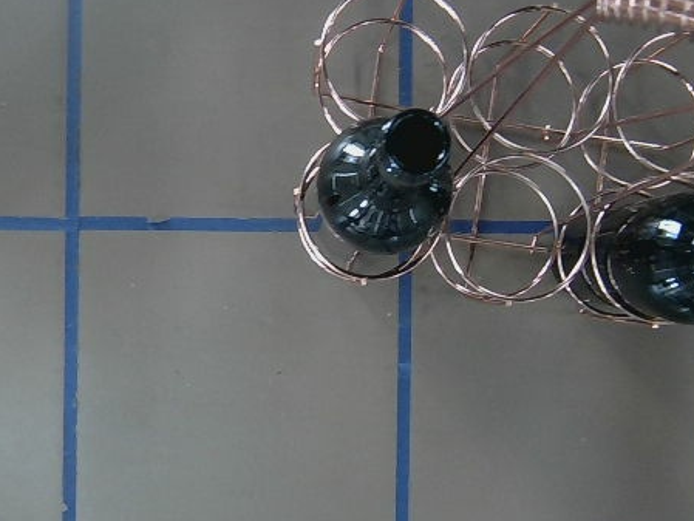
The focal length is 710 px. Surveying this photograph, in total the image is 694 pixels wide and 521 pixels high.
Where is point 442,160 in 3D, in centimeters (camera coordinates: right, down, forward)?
(3.7, -3.9, 27.7)

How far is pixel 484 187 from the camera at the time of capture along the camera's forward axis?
534mm

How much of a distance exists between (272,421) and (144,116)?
0.793ft

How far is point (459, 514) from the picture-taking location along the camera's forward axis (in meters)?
0.525

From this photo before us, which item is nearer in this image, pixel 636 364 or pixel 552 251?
pixel 552 251

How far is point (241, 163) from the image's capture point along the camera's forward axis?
0.524m

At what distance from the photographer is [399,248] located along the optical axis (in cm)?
37.5

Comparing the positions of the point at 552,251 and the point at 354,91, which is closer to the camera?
the point at 552,251

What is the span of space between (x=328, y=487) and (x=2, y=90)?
37.5 centimetres

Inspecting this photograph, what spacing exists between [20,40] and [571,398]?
1.578 ft

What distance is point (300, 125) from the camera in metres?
0.527

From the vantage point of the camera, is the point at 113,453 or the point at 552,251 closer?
the point at 552,251

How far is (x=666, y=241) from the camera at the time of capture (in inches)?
14.63

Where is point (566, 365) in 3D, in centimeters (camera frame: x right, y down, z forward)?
(16.3, 7.8, 53.2)

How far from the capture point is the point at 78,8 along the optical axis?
0.520m

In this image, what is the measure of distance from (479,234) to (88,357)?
0.301 m

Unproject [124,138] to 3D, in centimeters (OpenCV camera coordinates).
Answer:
(-16.2, -8.9, 52.0)

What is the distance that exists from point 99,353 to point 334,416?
0.178m

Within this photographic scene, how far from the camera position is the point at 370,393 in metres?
0.524

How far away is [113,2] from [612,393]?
1.530ft

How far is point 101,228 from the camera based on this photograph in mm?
517
